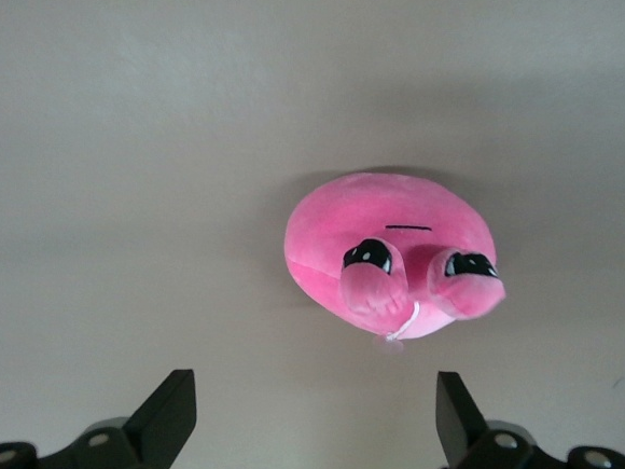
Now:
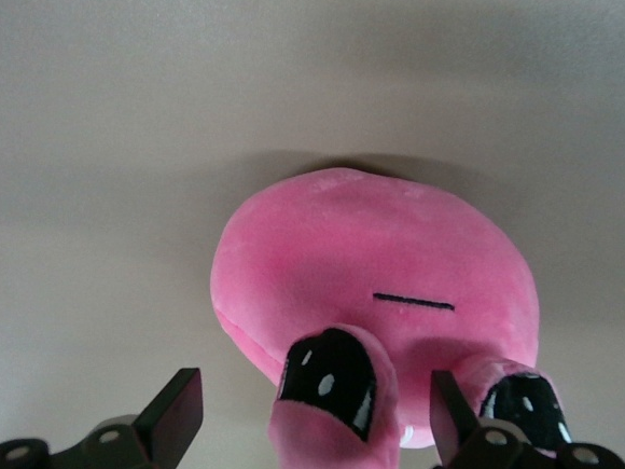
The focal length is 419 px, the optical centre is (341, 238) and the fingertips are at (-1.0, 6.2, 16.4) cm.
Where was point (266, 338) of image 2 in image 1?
[327, 265]
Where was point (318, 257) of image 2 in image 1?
[352, 212]
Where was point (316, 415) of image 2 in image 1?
[363, 265]
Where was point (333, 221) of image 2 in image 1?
[358, 194]
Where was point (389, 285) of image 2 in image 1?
[393, 220]
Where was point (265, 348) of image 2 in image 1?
[327, 272]
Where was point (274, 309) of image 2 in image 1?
[331, 246]
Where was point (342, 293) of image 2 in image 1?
[368, 228]
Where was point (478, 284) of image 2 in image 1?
[444, 217]
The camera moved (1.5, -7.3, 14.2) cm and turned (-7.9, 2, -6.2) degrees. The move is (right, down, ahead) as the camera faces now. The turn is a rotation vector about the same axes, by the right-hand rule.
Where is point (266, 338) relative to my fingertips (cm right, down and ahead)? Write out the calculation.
Same point in image 1: (327, 265)
Lens distortion: small
With the camera's turn undone = (327, 265) rotated by (7.9, -2, 6.2) degrees = (313, 205)
Parallax in y = 205 - 338 = -133 px
Pixels from centre = 205 - 238 = -33 px
Depth = (focal length · move down - pixels from centre · move ahead) / parallax = (419 · (-7.3) - (-33) · 14.2) / (-133) = (-3058.7 - (-468.6)) / (-133) = -2590.1 / (-133) = 19.5 cm
Right of the camera = (x - centre x) · depth / focal length = (266 - 341) · 19.5 / 419 = -3.5 cm
Down from the camera = (y - centre y) · depth / focal length = (338 - 238) · 19.5 / 419 = 4.7 cm
From the fingertips = (right, down, depth) - fingertips = (-3.5, 4.7, 19.5) - (-1.0, 6.2, 16.4) = (-2.5, -1.5, 3.1) cm
Between the fingers? no
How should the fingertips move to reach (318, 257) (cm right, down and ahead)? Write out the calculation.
Same point in image 1: (352, 212)
Lens distortion: small
With the camera's turn undone = (352, 212) rotated by (7.9, -2, 6.2) degrees = (343, 154)
Parallax in y = 154 - 257 = -103 px
Pixels from centre = 154 - 238 = -84 px
Depth = (focal length · move down - pixels from centre · move ahead) / parallax = (419 · (-7.3) - (-84) · 14.2) / (-103) = (-3058.7 - (-1192.8)) / (-103) = -1865.9 / (-103) = 18.1 cm
Right of the camera = (x - centre x) · depth / focal length = (318 - 341) · 18.1 / 419 = -1.0 cm
Down from the camera = (y - centre y) · depth / focal length = (257 - 238) · 18.1 / 419 = 0.8 cm
From the fingertips = (right, down, depth) - fingertips = (-1.0, 0.8, 18.1) - (-1.0, 6.2, 16.4) = (0.0, -5.4, 1.7) cm
Between the fingers? no
